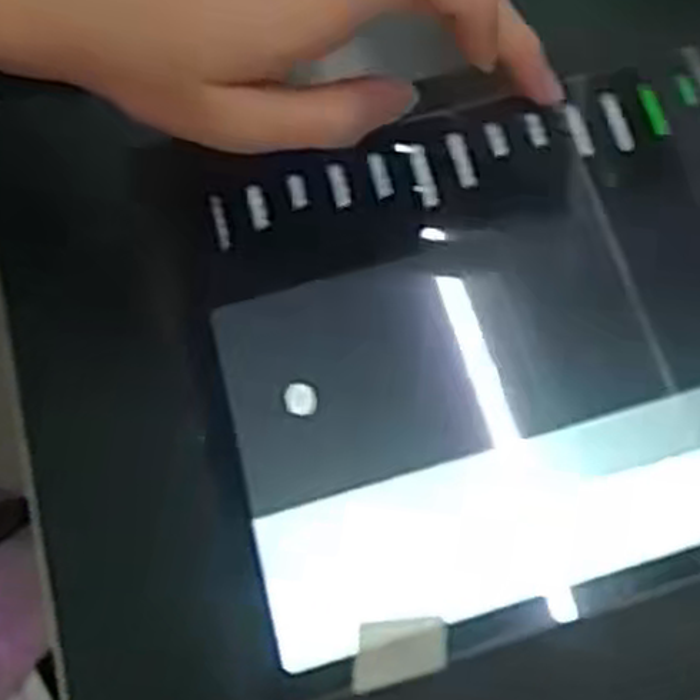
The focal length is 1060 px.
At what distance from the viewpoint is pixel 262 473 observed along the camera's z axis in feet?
1.039

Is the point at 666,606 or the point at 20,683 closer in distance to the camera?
the point at 666,606

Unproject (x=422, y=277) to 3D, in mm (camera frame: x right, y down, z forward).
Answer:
(23, -22, 328)

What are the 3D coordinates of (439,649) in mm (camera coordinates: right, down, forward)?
(25, 81, 293)

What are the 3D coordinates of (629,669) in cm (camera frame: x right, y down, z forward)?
(7.6, 8.7, 28.4)

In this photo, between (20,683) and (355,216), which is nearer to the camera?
(355,216)

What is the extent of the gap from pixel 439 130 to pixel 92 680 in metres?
0.219

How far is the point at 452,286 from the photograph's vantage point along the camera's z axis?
32.6 centimetres

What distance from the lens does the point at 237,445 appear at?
1.053ft

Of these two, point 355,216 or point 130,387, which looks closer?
point 355,216

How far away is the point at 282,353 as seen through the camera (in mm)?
329

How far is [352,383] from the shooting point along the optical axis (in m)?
0.323

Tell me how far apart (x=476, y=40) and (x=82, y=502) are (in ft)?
0.756

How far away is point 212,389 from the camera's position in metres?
0.331

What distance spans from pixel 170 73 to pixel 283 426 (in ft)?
0.342

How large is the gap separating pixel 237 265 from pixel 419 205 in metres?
0.060

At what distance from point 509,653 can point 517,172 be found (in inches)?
5.86

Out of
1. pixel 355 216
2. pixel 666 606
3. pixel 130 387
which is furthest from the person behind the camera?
pixel 130 387

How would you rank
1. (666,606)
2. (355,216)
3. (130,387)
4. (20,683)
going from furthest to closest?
(20,683)
(130,387)
(355,216)
(666,606)

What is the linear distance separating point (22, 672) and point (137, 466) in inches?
5.34

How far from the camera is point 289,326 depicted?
33.1cm

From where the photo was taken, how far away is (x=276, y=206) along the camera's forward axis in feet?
1.140

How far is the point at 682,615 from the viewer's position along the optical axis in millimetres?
285
